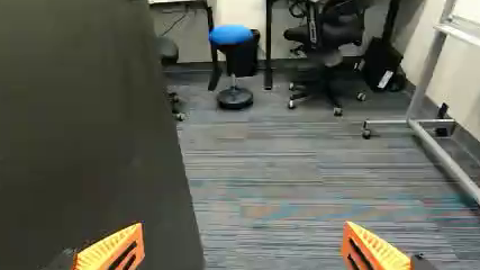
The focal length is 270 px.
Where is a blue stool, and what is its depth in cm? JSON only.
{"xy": [229, 38], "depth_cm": 184.3}
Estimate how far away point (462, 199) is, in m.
1.296
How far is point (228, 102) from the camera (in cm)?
218.8
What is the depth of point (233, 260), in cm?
112.2
